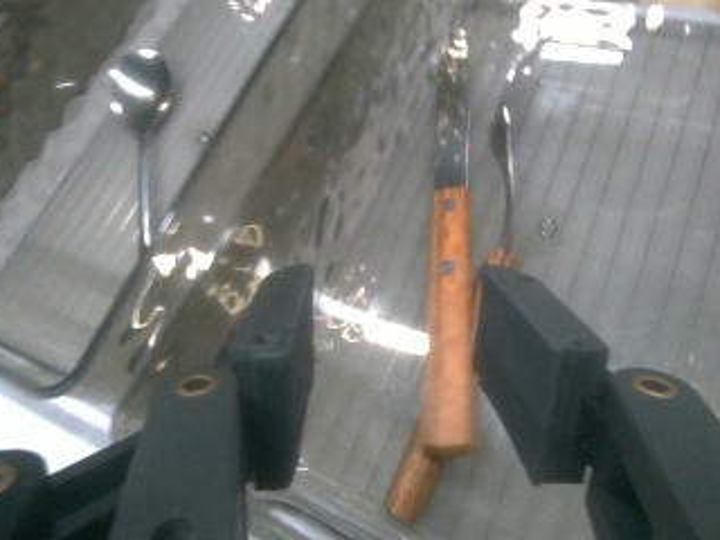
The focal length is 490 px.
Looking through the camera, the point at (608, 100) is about 21 cm away.
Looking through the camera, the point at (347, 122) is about 18 cm away.
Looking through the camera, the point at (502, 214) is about 20 cm away.
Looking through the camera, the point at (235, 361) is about 7 cm away.
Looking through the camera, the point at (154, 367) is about 12 cm away.
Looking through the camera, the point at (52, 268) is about 24 cm away.
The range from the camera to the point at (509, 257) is 19 cm.
